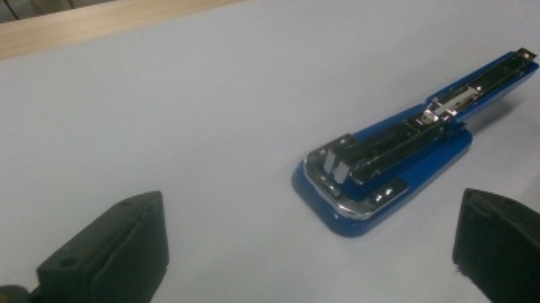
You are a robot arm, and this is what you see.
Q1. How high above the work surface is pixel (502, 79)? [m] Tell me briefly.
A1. Pixel (502, 79) is 0.035 meters above the work surface.

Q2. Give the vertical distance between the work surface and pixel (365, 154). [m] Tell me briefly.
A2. Measured up from the work surface, pixel (365, 154) is at 0.032 meters.

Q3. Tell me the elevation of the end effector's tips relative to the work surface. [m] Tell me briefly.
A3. The tool tip's height over the work surface is 0.073 meters.

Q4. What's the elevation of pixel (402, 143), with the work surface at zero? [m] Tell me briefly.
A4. Measured up from the work surface, pixel (402, 143) is at 0.028 meters.

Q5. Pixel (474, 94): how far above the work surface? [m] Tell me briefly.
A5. Relative to the work surface, the height of pixel (474, 94) is 0.032 meters.

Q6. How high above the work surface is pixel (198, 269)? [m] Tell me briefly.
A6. Pixel (198, 269) is 0.000 meters above the work surface.

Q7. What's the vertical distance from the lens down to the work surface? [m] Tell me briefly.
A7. The lens's height over the work surface is 0.167 meters.

